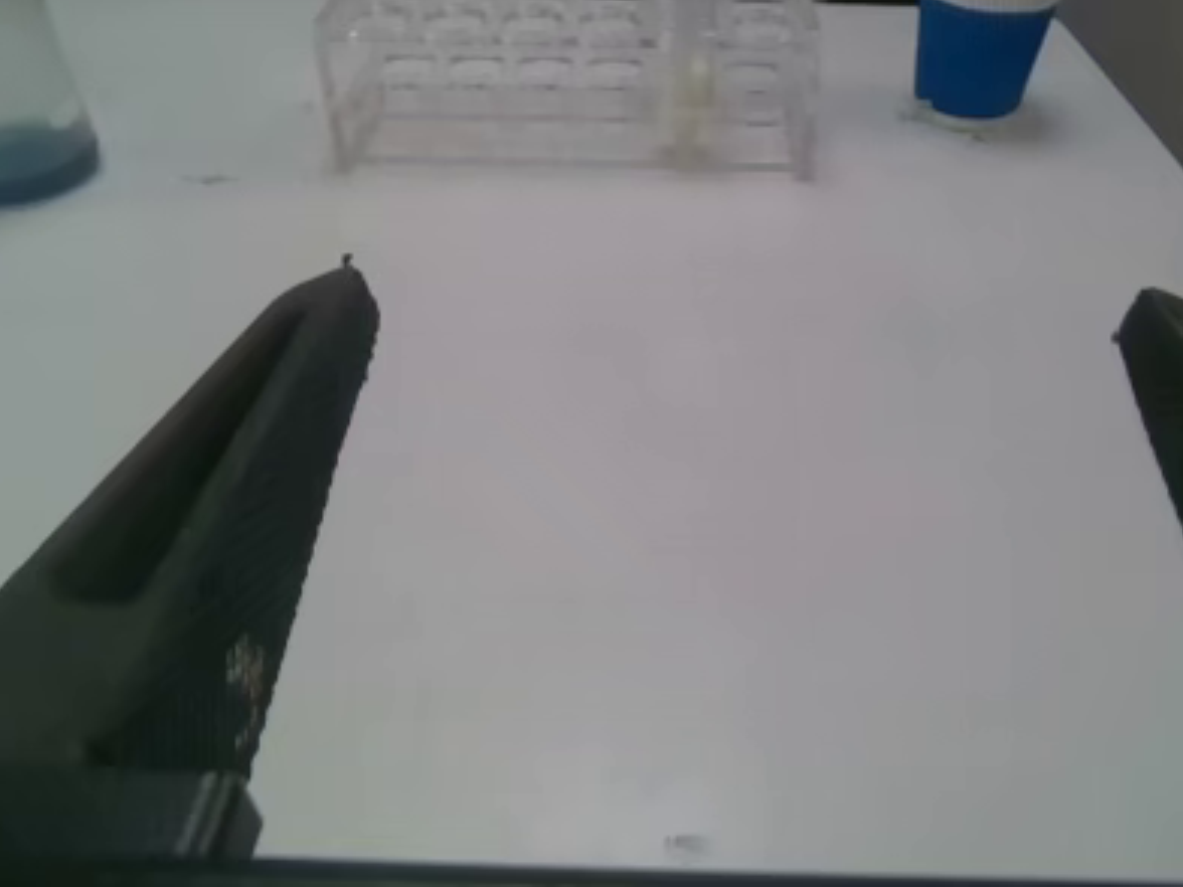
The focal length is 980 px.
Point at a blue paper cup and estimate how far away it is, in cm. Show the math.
Pixel: (985, 1)
Edges: (922, 19), (1045, 27)
Size in the image = sqrt((1045 - 922)^2 + (27 - 19)^2) = 123 px
Actual size: about 6.2 cm
Depth = focal length * actual size / size in the image = 980 * 6.2 / 123 = 49.4 cm
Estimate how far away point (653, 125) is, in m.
0.498
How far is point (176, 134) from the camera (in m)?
0.520
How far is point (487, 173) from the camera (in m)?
0.488
